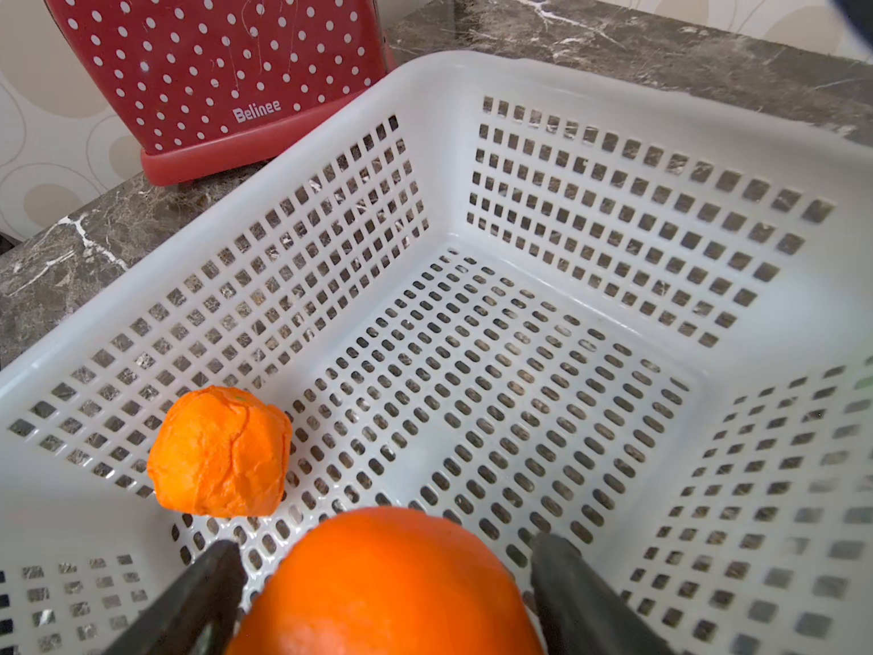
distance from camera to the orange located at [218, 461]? ~0.17 metres
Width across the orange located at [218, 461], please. ~0.06 metres
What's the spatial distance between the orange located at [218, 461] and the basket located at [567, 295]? ~0.22 metres
